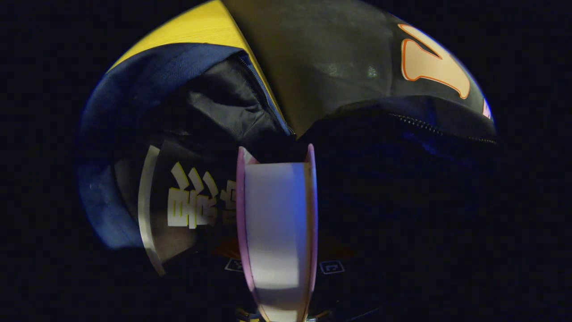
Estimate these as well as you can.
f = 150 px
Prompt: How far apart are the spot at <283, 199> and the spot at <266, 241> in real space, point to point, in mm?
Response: Around 26mm.

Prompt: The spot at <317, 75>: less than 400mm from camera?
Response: Yes.

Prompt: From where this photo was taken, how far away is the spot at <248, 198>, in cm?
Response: Around 6.6cm.

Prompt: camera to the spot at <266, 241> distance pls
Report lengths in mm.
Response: Around 61mm.

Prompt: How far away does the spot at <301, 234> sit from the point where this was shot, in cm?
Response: Around 6.2cm.

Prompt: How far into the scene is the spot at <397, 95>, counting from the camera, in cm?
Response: Around 22.4cm.

